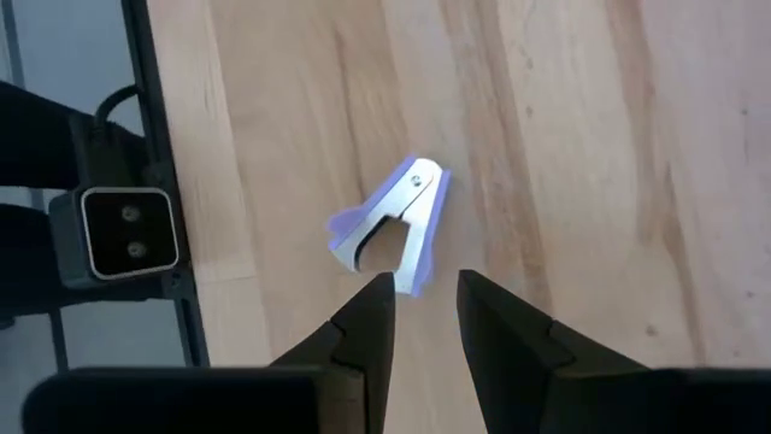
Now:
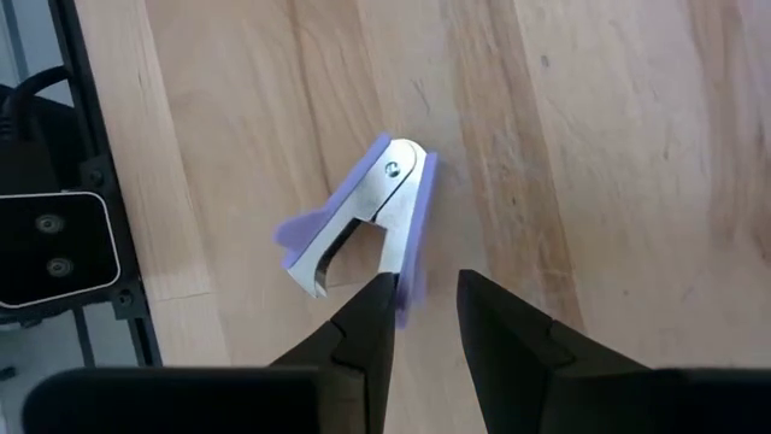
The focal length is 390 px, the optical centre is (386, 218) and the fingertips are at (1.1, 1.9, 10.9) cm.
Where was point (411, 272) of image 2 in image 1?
[426, 260]
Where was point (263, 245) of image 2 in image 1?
[306, 237]
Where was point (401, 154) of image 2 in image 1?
[423, 170]
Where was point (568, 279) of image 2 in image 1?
[541, 268]
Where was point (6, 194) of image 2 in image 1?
[98, 188]
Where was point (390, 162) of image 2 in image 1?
[415, 175]
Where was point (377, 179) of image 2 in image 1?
[404, 187]
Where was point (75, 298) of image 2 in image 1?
[143, 276]
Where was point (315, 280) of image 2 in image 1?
[353, 260]
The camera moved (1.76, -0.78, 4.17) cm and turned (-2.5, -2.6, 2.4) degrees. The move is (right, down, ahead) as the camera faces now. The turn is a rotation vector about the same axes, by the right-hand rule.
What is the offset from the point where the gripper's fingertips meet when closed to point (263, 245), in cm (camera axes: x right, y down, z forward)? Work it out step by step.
In image 1: (306, 237)
Lens distortion: small
With the camera's turn undone = (306, 237) rotated by (2.5, 2.6, -2.4) degrees = (325, 223)
Parallax in x = 325 - 263 = 62 px
Pixels from centre = 325 - 386 = -61 px
Depth = (focal length * move right - pixels from centre * move ahead) / parallax = (390 * 1.76 - (-61) * 4.17) / 62 = (686.4 - (-254.37)) / 62 = 940.77 / 62 = 15.2 cm
Right of the camera = (x - centre x) * depth / focal length = (263 - 386) * 15.2 / 390 = -4.8 cm
Down from the camera = (y - centre y) * depth / focal length = (245 - 218) * 15.2 / 390 = 1.1 cm
From the fingertips = (right, down, depth) - fingertips = (-4.8, 1.1, 15.2) - (1.1, 1.9, 10.9) = (-5.9, -0.8, 4.3) cm
Is that point where the fingertips would close? no
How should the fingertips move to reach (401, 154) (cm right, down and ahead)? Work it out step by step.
In image 1: (423, 170)
Lens distortion: small
With the camera's turn undone = (423, 170) rotated by (2.5, 2.6, -2.4) degrees = (439, 150)
Parallax in x = 439 - 401 = 38 px
Pixels from centre = 439 - 386 = 53 px
Depth = (focal length * move right - pixels from centre * move ahead) / parallax = (390 * 1.76 - 53 * 4.17) / 38 = (686.4 - 221.01) / 38 = 465.39 / 38 = 12.2 cm
Right of the camera = (x - centre x) * depth / focal length = (401 - 386) * 12.2 / 390 = 0.5 cm
Down from the camera = (y - centre y) * depth / focal length = (154 - 218) * 12.2 / 390 = -2.0 cm
From the fingertips = (right, down, depth) - fingertips = (0.5, -2.0, 12.2) - (1.1, 1.9, 10.9) = (-0.6, -3.9, 1.3) cm
Is that point where the fingertips would close? no
